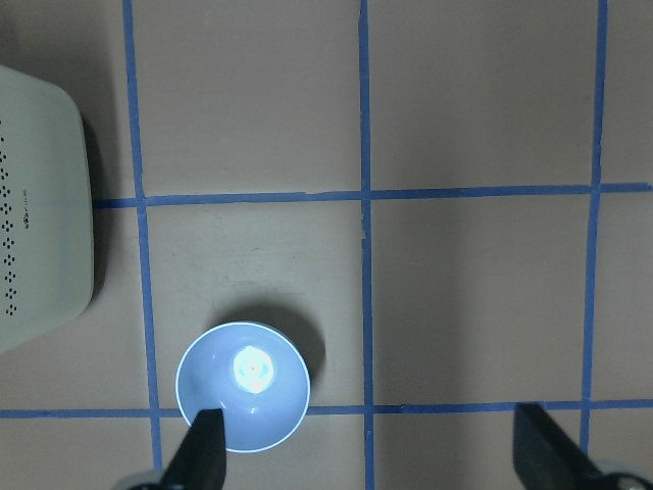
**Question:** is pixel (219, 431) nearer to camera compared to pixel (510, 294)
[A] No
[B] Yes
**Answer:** B

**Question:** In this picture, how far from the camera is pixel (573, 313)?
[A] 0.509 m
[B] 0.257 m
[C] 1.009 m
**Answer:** A

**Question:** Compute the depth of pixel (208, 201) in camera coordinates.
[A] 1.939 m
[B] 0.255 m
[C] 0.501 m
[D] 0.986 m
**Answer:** C

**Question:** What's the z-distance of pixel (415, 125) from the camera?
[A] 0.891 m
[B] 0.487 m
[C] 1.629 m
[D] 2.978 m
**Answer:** B

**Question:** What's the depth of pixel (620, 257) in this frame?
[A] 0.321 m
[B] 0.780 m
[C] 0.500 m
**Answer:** C

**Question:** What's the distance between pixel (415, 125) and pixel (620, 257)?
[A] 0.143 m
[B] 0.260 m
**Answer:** B

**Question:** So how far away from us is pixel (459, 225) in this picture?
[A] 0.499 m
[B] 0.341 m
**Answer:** A

